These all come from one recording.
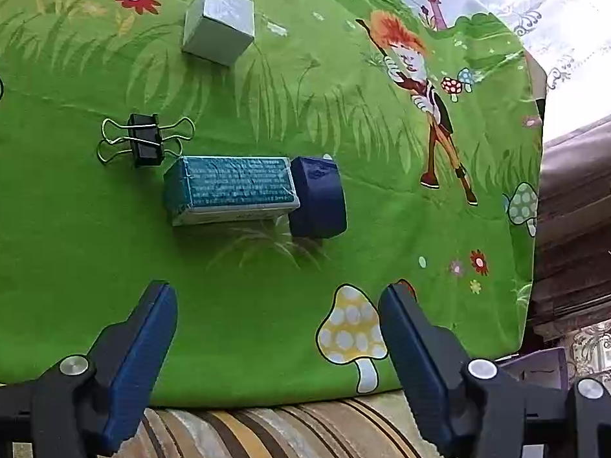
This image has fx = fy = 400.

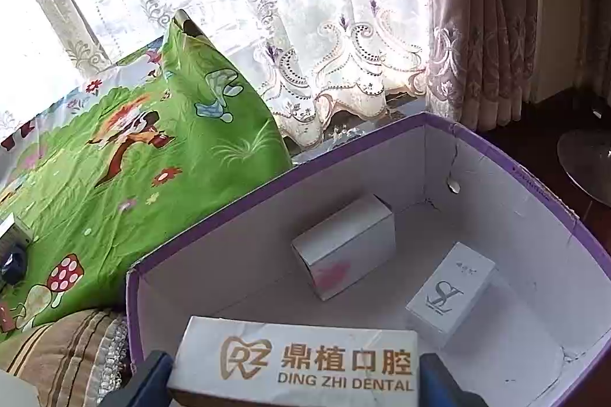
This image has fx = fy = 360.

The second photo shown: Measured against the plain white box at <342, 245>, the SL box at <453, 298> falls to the right in the image.
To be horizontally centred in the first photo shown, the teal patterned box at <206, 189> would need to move right.
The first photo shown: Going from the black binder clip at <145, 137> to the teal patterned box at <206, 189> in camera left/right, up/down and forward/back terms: 3 cm to the right, 3 cm down and 0 cm back.
